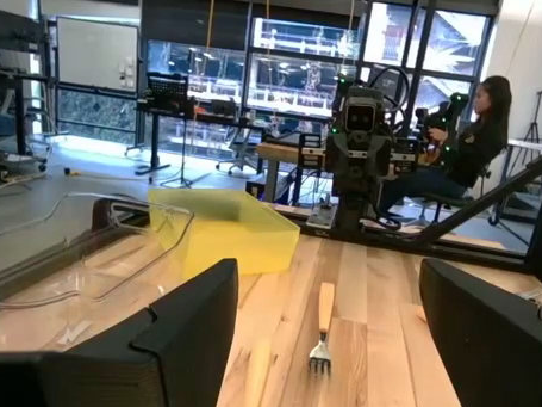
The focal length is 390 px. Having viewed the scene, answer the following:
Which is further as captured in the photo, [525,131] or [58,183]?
[525,131]

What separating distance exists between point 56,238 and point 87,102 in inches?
115.29

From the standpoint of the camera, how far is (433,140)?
2.160 meters

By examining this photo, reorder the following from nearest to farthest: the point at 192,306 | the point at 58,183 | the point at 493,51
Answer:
the point at 192,306 < the point at 58,183 < the point at 493,51

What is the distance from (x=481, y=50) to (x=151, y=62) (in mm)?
3889

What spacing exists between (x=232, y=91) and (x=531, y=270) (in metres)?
4.282

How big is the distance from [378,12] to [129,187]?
3.356 metres

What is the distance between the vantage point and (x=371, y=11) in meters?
4.342

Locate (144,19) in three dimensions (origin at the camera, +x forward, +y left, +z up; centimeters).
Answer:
(472.2, 150.5, 219.6)

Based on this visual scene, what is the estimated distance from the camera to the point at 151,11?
4693 mm

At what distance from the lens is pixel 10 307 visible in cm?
42.6

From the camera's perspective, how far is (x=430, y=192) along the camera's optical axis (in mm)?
2293

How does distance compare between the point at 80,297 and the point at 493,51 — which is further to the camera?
the point at 493,51

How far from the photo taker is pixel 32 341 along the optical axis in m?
0.374

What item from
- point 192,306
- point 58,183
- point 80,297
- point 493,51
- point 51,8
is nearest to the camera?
point 192,306

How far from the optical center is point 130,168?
15.044ft

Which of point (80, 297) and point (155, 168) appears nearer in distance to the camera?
point (80, 297)

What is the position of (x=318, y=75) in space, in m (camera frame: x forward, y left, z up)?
(4.484, -0.560, 1.483)

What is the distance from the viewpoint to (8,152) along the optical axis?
161.94 inches

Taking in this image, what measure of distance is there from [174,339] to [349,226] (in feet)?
2.358

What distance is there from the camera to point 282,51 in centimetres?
452.5

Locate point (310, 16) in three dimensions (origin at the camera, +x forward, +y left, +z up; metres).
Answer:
(4.432, -0.457, 2.151)

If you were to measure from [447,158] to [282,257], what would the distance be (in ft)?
6.516
